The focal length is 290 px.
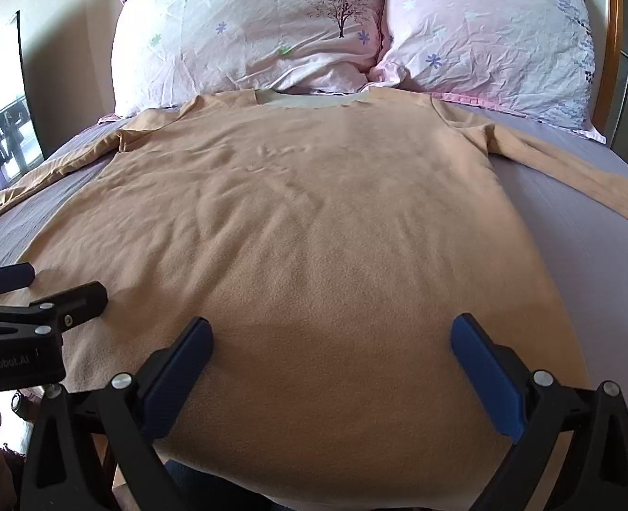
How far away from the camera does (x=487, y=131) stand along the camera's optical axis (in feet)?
0.711

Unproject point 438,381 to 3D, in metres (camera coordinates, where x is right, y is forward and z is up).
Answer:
(0.042, 0.085, -0.044)

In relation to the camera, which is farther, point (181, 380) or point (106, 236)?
point (106, 236)

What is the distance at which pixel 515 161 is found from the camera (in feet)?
0.715

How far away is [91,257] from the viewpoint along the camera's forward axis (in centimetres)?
14.4

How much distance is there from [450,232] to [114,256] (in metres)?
0.193

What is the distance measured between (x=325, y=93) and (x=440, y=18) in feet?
0.743

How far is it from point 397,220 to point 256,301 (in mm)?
84

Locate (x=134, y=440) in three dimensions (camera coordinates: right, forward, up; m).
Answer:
(-0.040, 0.044, -0.041)

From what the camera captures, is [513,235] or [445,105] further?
[445,105]

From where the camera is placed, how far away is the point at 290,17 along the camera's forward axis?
0.325 m

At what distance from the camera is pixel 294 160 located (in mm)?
211

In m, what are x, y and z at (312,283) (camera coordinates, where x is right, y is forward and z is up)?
(-0.001, 0.123, -0.012)

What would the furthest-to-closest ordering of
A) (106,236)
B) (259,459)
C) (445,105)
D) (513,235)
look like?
(445,105), (106,236), (513,235), (259,459)

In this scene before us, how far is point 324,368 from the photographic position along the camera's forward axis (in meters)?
0.094

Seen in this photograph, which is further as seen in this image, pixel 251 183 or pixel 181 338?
pixel 251 183

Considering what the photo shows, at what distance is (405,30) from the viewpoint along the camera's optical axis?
0.329 m

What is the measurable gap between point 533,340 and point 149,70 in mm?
591

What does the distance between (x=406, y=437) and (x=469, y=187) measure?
0.158 m

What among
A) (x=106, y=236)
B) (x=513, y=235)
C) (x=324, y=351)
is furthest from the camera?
(x=106, y=236)

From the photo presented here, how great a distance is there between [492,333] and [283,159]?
18.4 cm

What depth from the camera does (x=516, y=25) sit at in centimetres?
24.6

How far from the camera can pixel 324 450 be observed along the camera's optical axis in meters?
0.073
